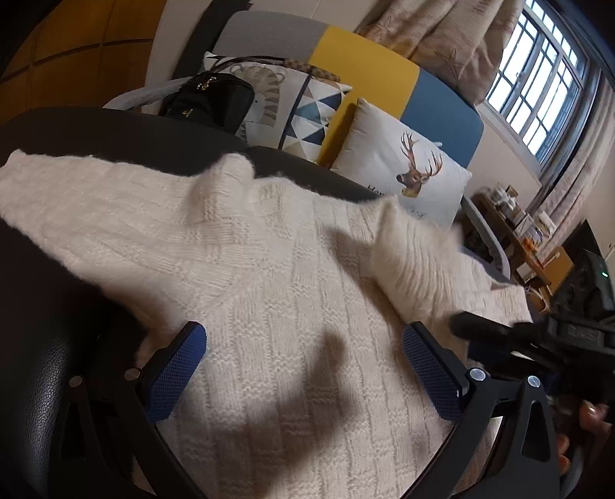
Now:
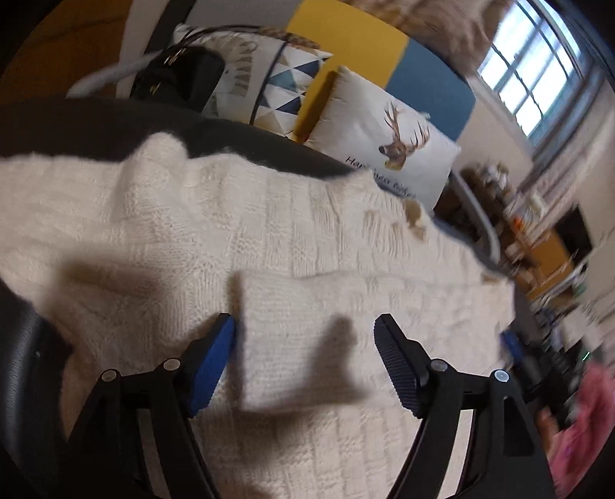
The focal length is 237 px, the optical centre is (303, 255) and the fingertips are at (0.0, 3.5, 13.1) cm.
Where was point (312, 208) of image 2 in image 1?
[350, 226]
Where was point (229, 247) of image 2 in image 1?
[290, 253]
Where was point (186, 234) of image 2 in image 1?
[257, 240]
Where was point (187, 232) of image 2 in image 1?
[258, 238]
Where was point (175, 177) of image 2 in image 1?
[245, 192]
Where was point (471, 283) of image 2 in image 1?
[482, 290]
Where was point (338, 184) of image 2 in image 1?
[370, 207]
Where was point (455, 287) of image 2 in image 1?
[468, 293]
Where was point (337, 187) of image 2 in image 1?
[369, 209]
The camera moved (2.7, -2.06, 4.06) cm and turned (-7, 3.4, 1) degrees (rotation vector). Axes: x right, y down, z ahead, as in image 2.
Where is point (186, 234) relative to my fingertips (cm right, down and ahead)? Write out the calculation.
Match in image 1: (257, 240)
Lens distortion: too large to triangulate
Depth by eye: about 11.9 cm
Right of the camera: about -6.4 cm
Down from the camera: about -1.2 cm
From the fingertips = (right, down, depth) - fingertips = (-6.4, -1.2, 11.9) - (0.0, 3.5, 13.1) = (-6.4, -4.7, -1.2) cm
Between the fingers? no
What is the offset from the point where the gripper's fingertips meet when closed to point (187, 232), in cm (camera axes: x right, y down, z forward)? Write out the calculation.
Match in image 1: (258, 238)
Lens distortion: too large to triangulate
Depth by eye: about 12.0 cm
Right of the camera: about -6.4 cm
Down from the camera: about -1.3 cm
From the fingertips = (right, down, depth) - fingertips = (-6.4, -1.3, 12.0) - (0.0, 3.5, 13.1) = (-6.4, -4.8, -1.1) cm
Between the fingers? no
